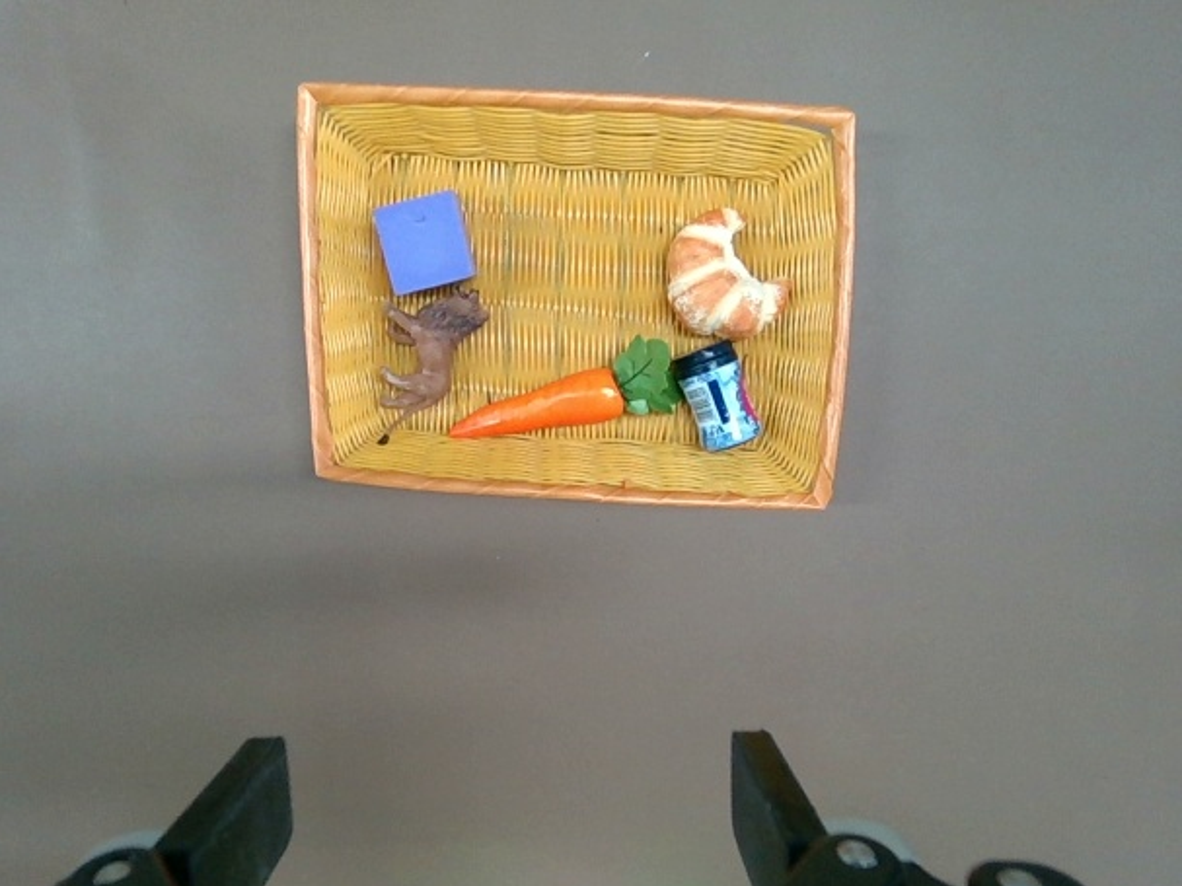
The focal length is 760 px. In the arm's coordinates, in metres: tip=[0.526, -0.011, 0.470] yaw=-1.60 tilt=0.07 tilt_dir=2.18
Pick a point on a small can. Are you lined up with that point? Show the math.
Small can: at (707, 374)
Where the gripper would land: (574, 459)
Gap right in the image ≈ 0.101 m
Gap up in the image ≈ 0.066 m
Image right, in the arm's axes = (cos(yaw), sin(yaw)) = (cos(-1.60), sin(-1.60)) = (-0.029, -1.000)
Image up, in the arm's axes = (-sin(yaw), cos(yaw)) = (1.000, -0.029)
Move = gap right · image right + gap up · image up = 0.101 · (-0.029, -1.000) + 0.066 · (1.000, -0.029) = (0.063, -0.103) m
Goal = tip + move = (0.526, -0.011) + (0.063, -0.103) = (0.589, -0.114) m
Distance to move = √(0.063² + (-0.103)²) = 0.121 m
Lined up (within 0.02 m)? 0.121 ≥ 0.02, so no
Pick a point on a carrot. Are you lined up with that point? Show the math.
Carrot: at (587, 398)
Where the gripper would land: (574, 459)
Gap right in the image ≈ 0.010 m
Gap up in the image ≈ 0.048 m
Image right, in the arm's axes = (cos(yaw), sin(yaw)) = (cos(-1.60), sin(-1.60)) = (-0.029, -1.000)
Image up, in the arm's axes = (-sin(yaw), cos(yaw)) = (1.000, -0.029)
Move = gap right · image right + gap up · image up = 0.010 · (-0.029, -1.000) + 0.048 · (1.000, -0.029) = (0.048, -0.011) m
Goal = tip + move = (0.526, -0.011) + (0.048, -0.011) = (0.574, -0.022) m
Distance to move = √(0.048² + (-0.011)²) = 0.049 m
Lined up (within 0.02 m)? 0.049 ≥ 0.02, so no
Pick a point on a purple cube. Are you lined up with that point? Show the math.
Purple cube: at (423, 234)
Where the gripper would land: (574, 459)
Gap right in the image ≈ -0.107 m
Gap up in the image ≈ 0.168 m
Image right, in the arm's axes = (cos(yaw), sin(yaw)) = (cos(-1.60), sin(-1.60)) = (-0.029, -1.000)
Image up, in the arm's axes = (-sin(yaw), cos(yaw)) = (1.000, -0.029)
Move = gap right · image right + gap up · image up = -0.107 · (-0.029, -1.000) + 0.168 · (1.000, -0.029) = (0.171, 0.102) m
Goal = tip + move = (0.526, -0.011) + (0.171, 0.102) = (0.697, 0.091) m
Distance to move = √(0.171² + 0.102²) = 0.199 m
Lined up (within 0.02 m)? 0.199 ≥ 0.02, so no
